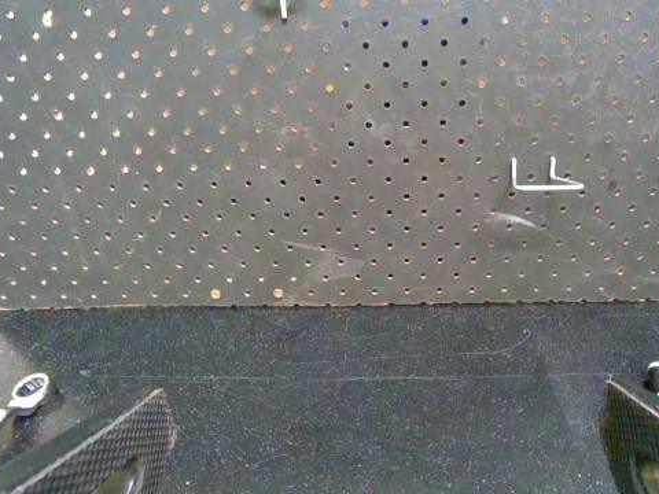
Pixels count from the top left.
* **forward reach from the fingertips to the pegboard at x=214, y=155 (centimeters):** 23.7
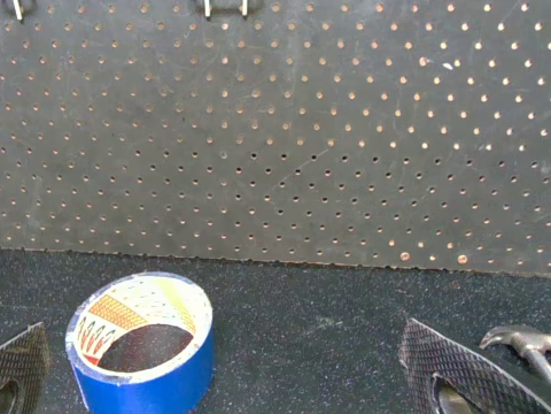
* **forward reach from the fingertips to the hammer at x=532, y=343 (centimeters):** 11.3
